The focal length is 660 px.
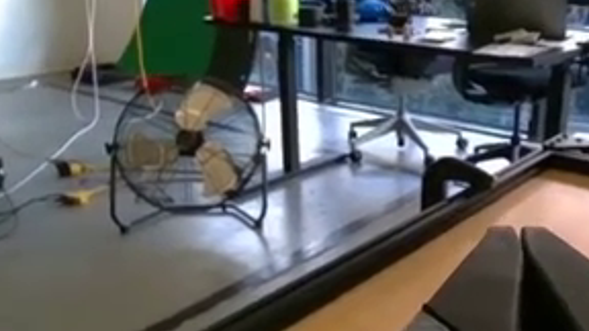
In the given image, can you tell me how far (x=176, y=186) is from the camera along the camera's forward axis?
2648 millimetres

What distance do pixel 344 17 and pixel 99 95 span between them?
7.517 feet

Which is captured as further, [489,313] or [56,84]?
[56,84]

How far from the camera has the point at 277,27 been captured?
2.402 metres

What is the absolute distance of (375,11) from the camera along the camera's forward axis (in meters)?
2.715

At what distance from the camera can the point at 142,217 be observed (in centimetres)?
267.7

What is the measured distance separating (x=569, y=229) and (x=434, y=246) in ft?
0.437

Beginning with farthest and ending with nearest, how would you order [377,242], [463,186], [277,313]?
[463,186] > [377,242] > [277,313]

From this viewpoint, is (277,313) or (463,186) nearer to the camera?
(277,313)

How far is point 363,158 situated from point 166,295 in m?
1.480

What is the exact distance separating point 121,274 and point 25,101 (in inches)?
96.28

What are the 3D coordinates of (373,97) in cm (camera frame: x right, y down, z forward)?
(48.2, -41.3, 399.4)

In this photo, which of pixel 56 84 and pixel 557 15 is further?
pixel 56 84

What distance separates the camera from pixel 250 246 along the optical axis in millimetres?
2388

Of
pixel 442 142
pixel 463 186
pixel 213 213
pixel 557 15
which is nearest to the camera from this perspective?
pixel 463 186

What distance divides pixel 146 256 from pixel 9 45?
8.359 ft

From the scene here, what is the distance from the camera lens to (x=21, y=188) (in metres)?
2.996

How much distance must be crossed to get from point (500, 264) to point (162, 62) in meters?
3.555

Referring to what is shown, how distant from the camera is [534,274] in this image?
84mm

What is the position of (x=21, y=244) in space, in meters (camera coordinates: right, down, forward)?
(-0.899, 0.266, 2.503)

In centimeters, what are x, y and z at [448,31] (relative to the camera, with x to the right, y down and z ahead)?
(57.5, -50.1, 240.7)

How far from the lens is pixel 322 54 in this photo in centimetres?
414.7

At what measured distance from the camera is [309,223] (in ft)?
8.402
